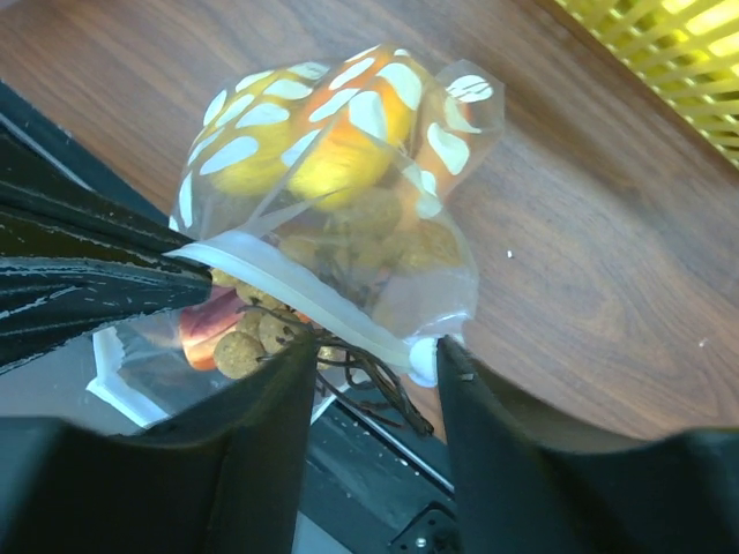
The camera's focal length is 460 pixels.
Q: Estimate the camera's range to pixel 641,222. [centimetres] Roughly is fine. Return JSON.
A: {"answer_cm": 33}
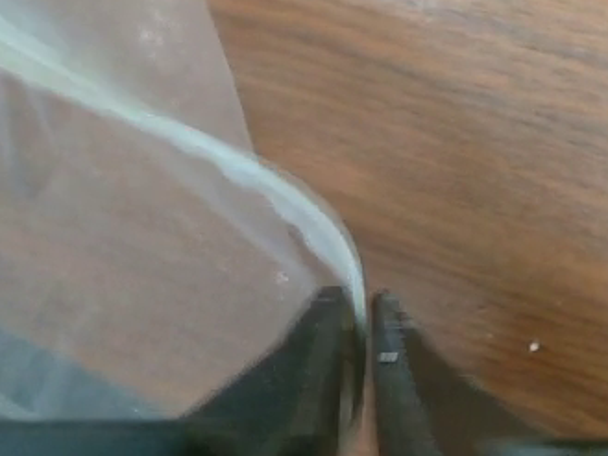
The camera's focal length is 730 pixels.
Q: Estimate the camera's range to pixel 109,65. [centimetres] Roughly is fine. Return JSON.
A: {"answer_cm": 25}
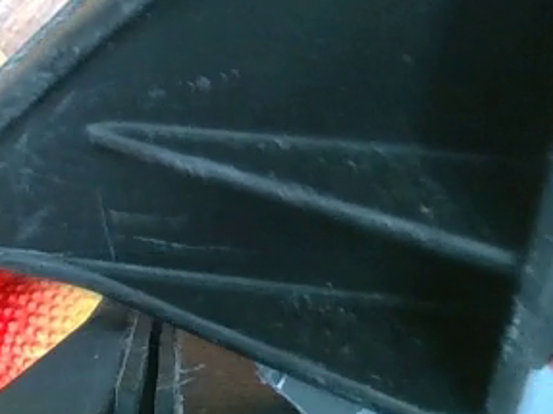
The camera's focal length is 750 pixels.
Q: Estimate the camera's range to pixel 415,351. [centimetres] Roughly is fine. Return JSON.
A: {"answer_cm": 8}
